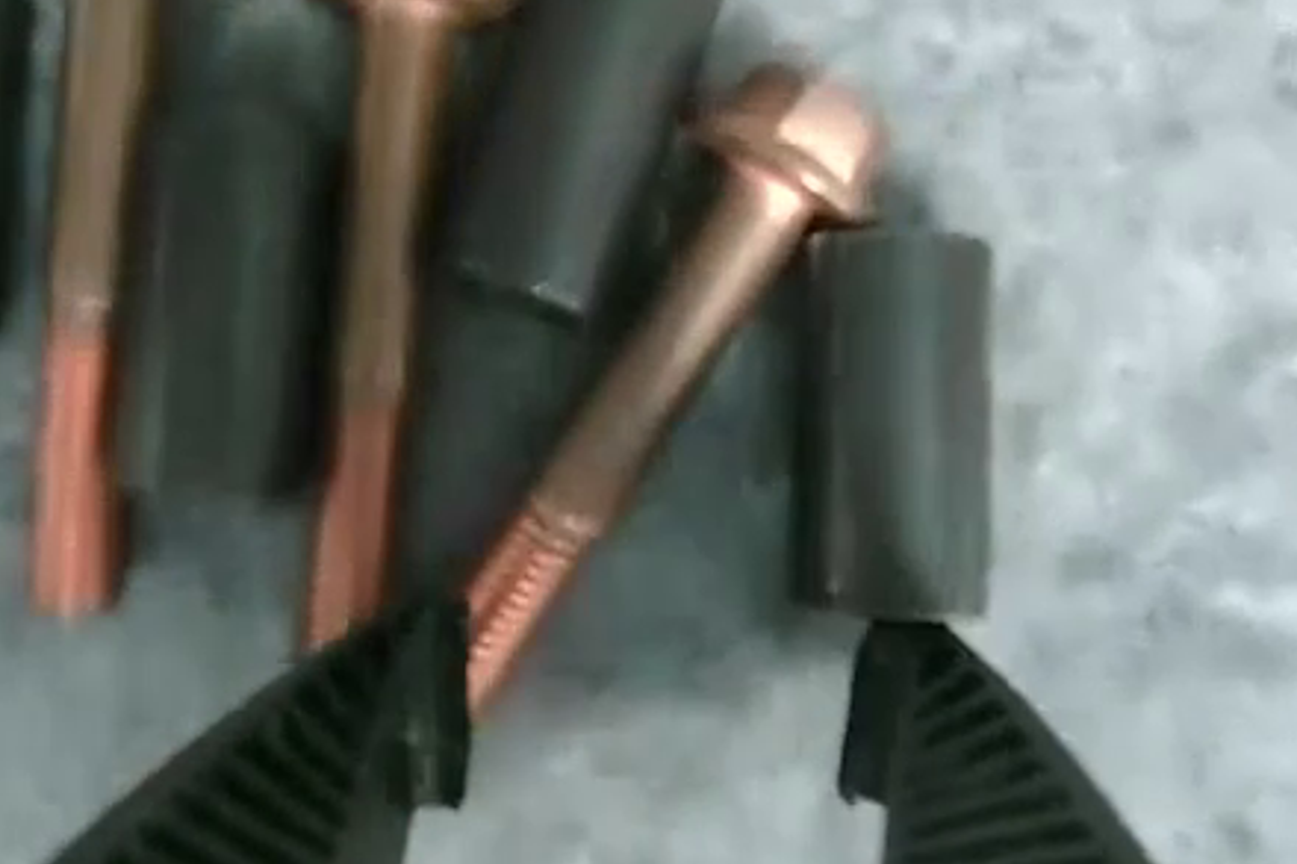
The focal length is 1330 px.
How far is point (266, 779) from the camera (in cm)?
9.4
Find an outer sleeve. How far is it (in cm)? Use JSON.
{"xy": [891, 426], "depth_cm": 11.4}
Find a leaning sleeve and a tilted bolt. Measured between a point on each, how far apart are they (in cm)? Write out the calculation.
Leaning sleeve: at (582, 86), depth ≈ 11.6 cm
Tilted bolt: at (685, 337), depth ≈ 12.0 cm
Offset across the image ≈ 2.4 cm
Depth offset = 12.0 - 11.6 = 0.4 cm
Straight-line distance = sqrt(offset across the image^2 + depth offset^2) = sqrt(2.4^2 + 0.4^2) = 2.4 cm
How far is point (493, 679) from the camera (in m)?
0.123
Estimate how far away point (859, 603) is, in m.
0.114
